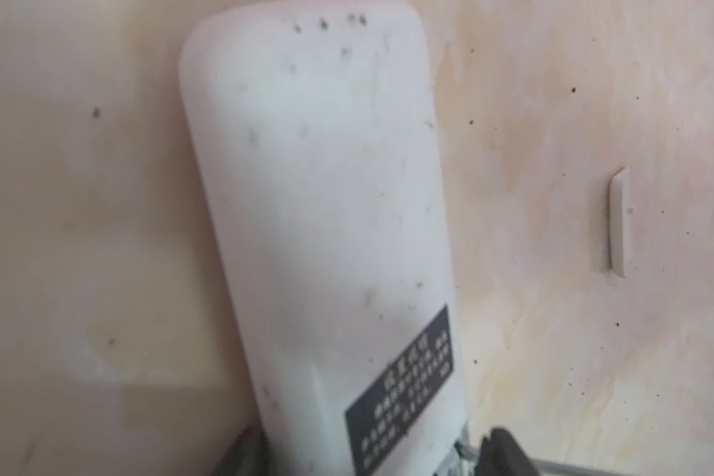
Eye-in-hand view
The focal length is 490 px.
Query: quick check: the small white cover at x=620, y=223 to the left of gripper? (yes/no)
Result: No
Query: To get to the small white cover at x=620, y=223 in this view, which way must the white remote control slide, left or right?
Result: Right
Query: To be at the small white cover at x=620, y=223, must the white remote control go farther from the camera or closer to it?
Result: Farther
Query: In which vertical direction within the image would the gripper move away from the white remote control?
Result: Down
